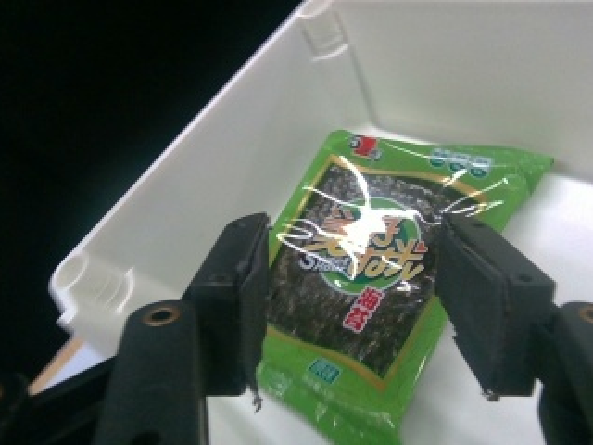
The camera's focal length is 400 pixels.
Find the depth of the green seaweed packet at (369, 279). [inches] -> About 6.8 inches
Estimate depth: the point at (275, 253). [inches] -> About 8.1 inches
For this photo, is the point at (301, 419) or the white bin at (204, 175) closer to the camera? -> The point at (301, 419)
